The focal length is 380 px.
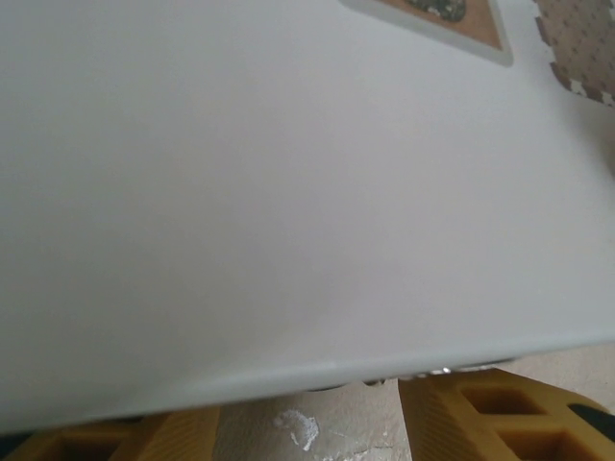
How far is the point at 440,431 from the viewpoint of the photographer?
0.066 m

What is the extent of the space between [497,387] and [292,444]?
6.6 cm

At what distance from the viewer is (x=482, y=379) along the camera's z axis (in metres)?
0.072

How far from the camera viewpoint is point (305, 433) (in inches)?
4.43

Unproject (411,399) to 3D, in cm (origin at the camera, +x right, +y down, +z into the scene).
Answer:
(2.4, 3.8, 8.4)

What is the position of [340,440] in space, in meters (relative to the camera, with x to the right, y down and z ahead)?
(0.012, 0.067, 0.116)

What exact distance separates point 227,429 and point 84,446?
0.052 m

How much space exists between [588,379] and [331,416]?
0.139 metres

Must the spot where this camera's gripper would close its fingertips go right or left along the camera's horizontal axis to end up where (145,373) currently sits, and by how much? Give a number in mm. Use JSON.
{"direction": "left", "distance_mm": 19}

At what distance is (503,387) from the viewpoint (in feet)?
0.230

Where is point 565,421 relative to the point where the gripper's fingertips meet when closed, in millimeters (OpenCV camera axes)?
(40, -4, -36)

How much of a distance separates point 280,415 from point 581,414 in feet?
0.254

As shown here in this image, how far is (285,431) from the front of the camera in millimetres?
110

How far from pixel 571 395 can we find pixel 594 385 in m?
0.149

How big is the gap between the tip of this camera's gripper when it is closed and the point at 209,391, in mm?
53

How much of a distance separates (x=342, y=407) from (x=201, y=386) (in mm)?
89

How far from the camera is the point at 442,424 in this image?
0.216 feet

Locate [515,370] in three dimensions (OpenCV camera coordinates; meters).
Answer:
(0.090, 0.061, 0.158)

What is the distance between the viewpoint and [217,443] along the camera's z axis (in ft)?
0.334

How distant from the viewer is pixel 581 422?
5.8 centimetres

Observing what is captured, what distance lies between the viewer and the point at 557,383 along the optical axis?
16.6 centimetres
